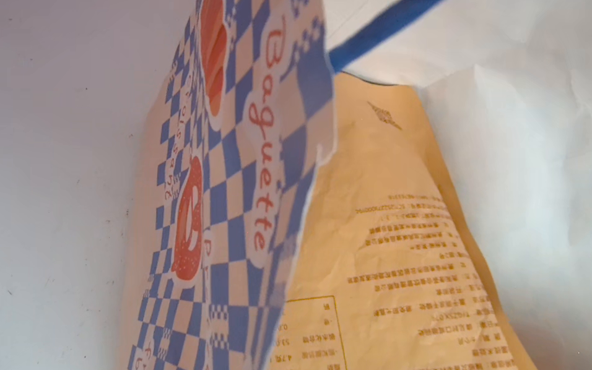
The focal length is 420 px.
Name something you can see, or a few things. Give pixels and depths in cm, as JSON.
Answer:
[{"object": "printed yellow packet", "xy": [405, 332], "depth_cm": 18.4}]

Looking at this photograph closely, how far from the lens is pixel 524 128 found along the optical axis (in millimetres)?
197

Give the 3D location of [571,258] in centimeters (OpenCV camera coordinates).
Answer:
(11.6, 3.1, 19.8)

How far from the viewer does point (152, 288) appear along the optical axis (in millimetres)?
172

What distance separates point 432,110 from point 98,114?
24.6cm

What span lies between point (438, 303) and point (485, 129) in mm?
74

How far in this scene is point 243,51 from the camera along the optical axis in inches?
3.99

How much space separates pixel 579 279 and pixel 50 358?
313 millimetres

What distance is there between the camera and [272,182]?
0.08 meters

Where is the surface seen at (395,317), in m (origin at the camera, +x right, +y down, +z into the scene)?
(0.042, 0.054, 0.186)

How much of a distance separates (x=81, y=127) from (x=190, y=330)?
254 millimetres

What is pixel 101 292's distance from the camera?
292mm

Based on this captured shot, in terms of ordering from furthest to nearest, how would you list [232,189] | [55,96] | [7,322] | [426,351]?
[55,96]
[7,322]
[426,351]
[232,189]

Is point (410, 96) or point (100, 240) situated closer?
point (410, 96)

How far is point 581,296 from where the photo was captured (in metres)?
0.20

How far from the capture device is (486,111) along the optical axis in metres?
0.20

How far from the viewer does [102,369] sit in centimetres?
28.0

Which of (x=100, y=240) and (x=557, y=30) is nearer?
(x=557, y=30)
